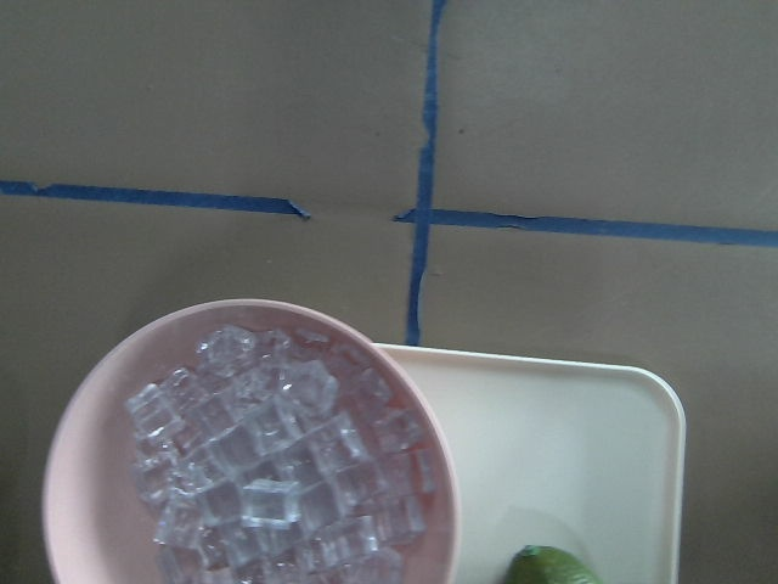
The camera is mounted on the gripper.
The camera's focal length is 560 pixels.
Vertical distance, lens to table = 0.369 m
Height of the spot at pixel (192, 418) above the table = 0.058 m
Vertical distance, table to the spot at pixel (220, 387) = 0.058 m
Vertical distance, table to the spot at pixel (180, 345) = 0.076 m
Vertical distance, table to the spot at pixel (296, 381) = 0.060 m
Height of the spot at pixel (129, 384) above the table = 0.077 m
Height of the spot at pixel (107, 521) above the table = 0.066 m
